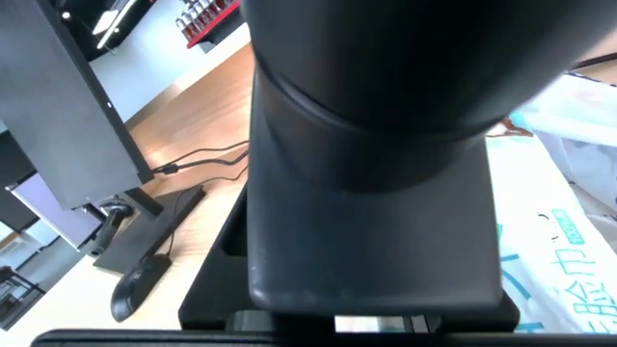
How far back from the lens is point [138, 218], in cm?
approximately 67.3cm
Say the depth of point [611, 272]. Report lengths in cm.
approximately 11.5cm
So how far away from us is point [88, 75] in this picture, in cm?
approximately 35.4cm
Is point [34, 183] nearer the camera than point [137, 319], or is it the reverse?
point [137, 319]
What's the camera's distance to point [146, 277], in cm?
approximately 40.8cm
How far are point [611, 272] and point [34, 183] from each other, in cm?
approximately 121.6cm
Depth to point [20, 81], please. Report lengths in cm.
approximately 47.4cm
